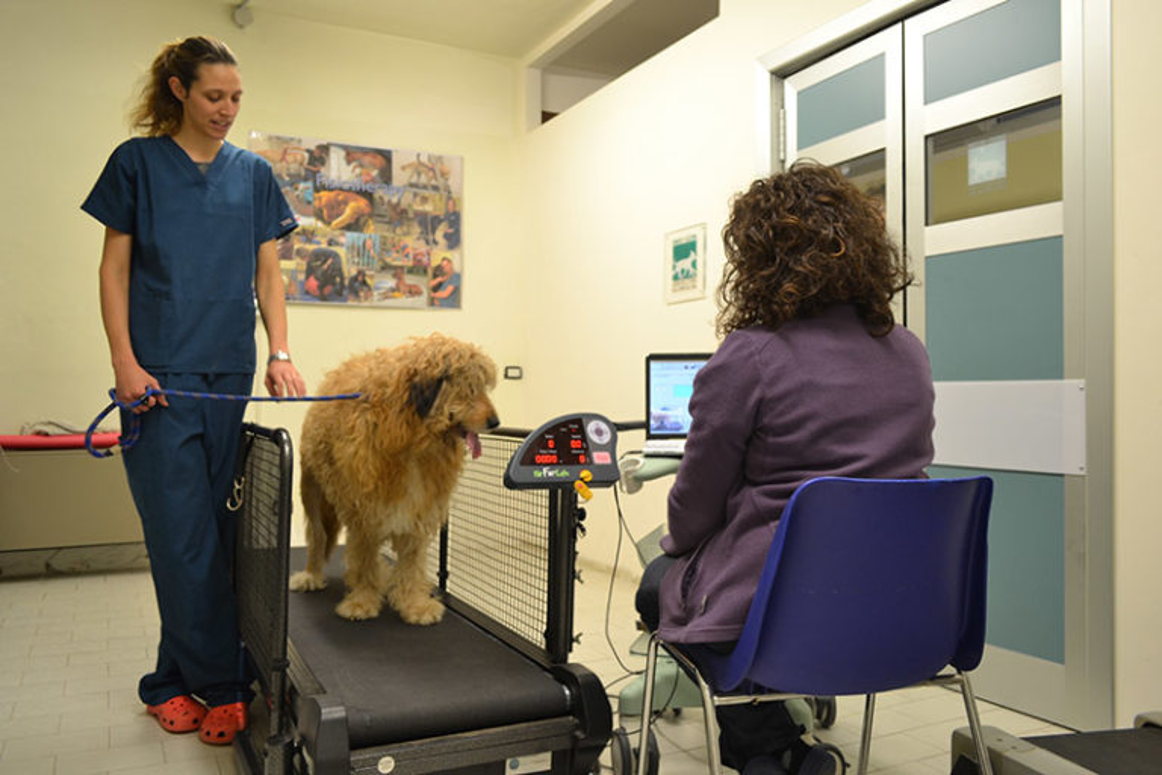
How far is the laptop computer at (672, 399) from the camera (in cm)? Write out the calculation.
Endpoints: (679, 353), (676, 458)
Real span ≈ 32.9 cm
Apparent span = √((679 − 676)² + (458 − 353)²) = 105 px
Focal length ≈ 860 px
Distance = focal length × real span / apparent span = 860 × 32.9 / 105 = 269.5 cm
